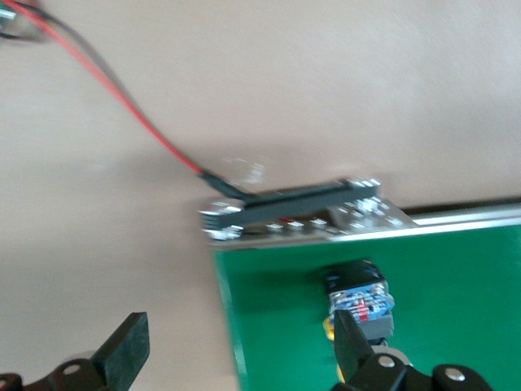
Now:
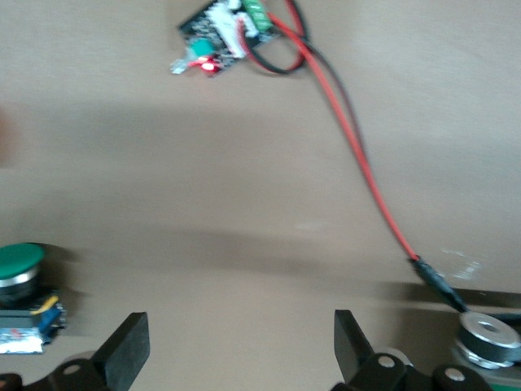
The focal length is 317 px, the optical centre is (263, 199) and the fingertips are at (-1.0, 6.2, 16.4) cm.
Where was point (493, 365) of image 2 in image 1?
[225, 234]
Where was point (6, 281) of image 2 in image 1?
out of view
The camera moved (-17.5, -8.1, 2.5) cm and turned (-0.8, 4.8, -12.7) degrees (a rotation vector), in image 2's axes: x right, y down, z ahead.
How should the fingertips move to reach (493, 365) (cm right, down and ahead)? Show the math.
Same point in image 1: (225, 234)
Lens distortion: small
Without the rotation = (225, 234) rotated by (0.8, -4.8, 12.7) degrees = (192, 218)
Disparity in x = 192 - 493 = -301 px
Pixels from centre = 192 - 263 = -71 px
Depth = (focal length * move right - pixels from centre * move ahead) / disparity = (317 * (-17.5) - (-71) * 2.5) / (-301) = (-5547.5 - (-177.5)) / (-301) = -5370 / (-301) = 17.8 cm
Right of the camera: about 13.1 cm
Down from the camera: about 9.4 cm
Offset = (right, down, depth) - fingertips = (13.1, 9.4, 17.8) - (-1.0, 6.2, 16.4) = (14.1, 3.2, 1.4) cm
Between the fingers? no
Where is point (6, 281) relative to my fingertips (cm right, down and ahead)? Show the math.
Same point in image 1: out of view, so can't triangulate
Depth by eye: about 21.5 cm
Right of the camera: about -17.6 cm
Down from the camera: about 5.7 cm
Offset = (right, down, depth) - fingertips = (-17.6, 5.7, 21.5) - (-1.0, 6.2, 16.4) = (-16.6, -0.5, 5.1) cm
Between the fingers? no
